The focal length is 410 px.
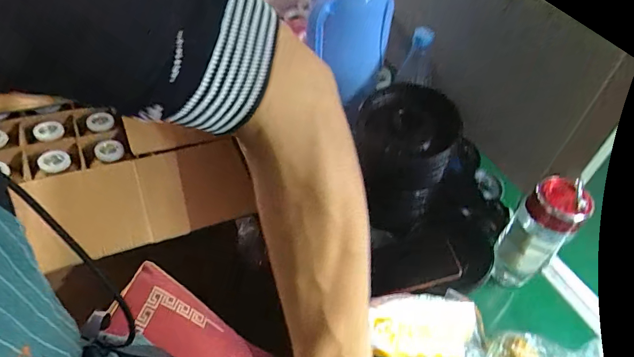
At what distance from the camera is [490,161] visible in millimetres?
733

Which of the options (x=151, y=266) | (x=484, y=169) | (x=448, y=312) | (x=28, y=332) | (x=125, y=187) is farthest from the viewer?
(x=125, y=187)

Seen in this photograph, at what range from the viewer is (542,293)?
61.9cm

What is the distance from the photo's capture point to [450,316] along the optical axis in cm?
52.2

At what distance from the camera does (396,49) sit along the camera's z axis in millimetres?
910

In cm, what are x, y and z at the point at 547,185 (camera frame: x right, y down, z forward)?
(29.6, 0.9, 52.6)

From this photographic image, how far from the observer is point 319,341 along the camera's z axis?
253 mm

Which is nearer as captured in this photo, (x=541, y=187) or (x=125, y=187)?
(x=541, y=187)

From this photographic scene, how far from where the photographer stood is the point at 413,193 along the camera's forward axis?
2.021 ft

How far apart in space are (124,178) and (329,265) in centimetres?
73.5

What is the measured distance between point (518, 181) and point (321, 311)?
0.593 metres

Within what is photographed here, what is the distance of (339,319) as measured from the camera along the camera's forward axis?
0.825ft

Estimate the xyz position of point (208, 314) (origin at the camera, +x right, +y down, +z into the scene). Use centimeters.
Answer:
(-16.2, 20.3, 61.2)

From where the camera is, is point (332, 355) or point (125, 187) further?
point (125, 187)

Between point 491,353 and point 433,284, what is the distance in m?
0.106

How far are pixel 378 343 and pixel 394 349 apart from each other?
2.1 centimetres

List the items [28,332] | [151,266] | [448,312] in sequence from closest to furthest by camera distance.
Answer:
[28,332], [448,312], [151,266]

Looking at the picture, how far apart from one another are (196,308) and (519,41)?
0.716 metres

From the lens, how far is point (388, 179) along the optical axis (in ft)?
1.946

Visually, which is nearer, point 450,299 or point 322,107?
point 322,107

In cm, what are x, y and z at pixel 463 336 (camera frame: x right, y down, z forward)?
(18.3, 19.8, 51.4)

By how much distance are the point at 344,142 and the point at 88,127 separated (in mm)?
914

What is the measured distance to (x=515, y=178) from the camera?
0.724m
